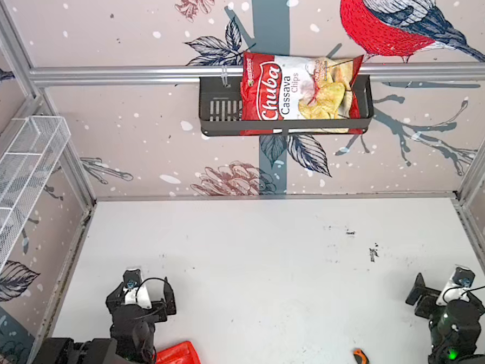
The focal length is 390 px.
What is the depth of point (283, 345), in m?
0.929
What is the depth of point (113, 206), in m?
1.238
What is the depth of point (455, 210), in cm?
122.1
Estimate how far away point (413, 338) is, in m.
0.922
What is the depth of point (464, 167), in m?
1.197
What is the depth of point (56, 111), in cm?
103.0
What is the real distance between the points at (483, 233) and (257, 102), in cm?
79.9
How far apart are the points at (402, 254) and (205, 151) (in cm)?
62.8
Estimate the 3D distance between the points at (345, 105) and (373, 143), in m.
0.288
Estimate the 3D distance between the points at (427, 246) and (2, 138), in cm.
108.9
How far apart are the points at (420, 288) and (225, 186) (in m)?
0.660
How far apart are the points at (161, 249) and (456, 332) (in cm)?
76.8
